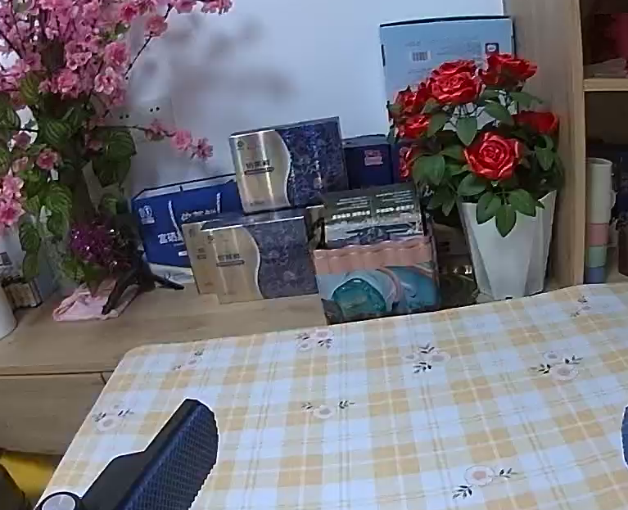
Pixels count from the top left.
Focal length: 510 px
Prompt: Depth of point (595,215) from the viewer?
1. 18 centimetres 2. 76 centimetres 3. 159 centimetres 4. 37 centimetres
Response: 2.

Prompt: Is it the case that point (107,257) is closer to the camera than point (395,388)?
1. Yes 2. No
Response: 2.

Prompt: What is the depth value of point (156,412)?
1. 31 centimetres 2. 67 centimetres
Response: 2.

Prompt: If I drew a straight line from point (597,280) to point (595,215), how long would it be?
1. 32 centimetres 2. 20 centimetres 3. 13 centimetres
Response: 3.

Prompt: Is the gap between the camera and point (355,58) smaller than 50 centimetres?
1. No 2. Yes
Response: 1.

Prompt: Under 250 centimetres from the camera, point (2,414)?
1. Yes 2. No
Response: 1.

